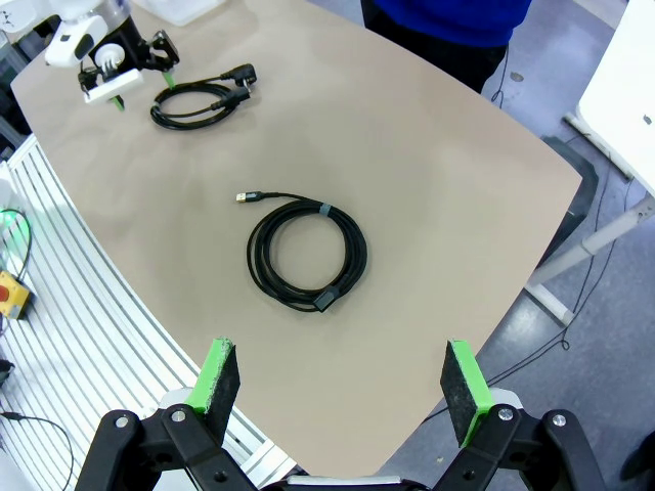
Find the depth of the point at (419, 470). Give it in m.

1.130 m or so.

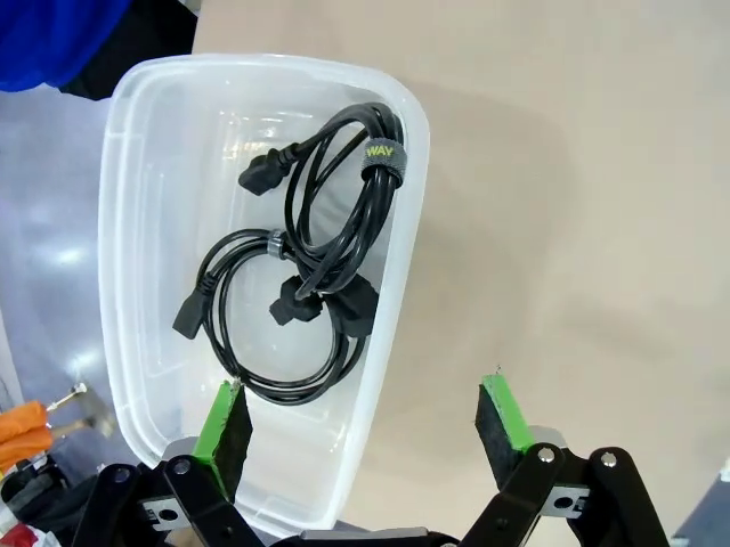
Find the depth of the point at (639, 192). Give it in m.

0.248 m or so.

